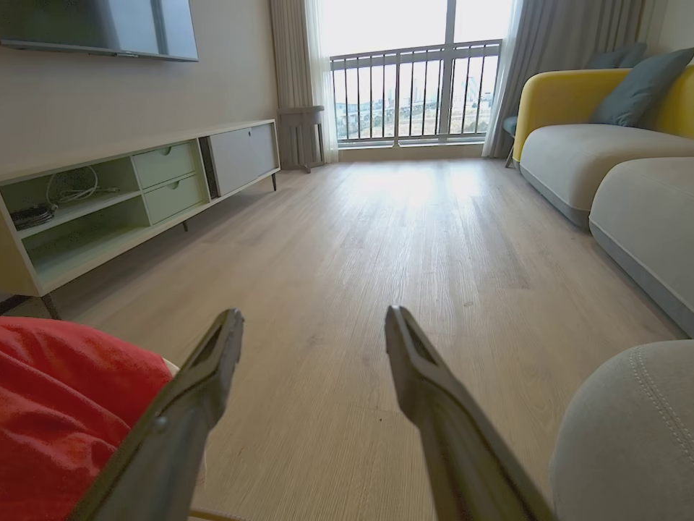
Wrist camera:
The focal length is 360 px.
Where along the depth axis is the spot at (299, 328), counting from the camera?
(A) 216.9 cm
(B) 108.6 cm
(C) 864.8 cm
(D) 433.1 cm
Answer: (B) 108.6 cm
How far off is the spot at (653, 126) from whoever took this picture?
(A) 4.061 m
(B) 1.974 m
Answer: (B) 1.974 m
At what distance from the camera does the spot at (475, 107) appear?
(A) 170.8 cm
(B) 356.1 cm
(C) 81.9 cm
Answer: (B) 356.1 cm
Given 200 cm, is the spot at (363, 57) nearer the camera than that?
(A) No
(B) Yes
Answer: (A) No
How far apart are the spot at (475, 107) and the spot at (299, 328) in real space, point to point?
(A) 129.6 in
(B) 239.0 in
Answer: (A) 129.6 in
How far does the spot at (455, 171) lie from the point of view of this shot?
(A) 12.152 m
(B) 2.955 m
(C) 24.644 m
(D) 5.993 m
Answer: (B) 2.955 m
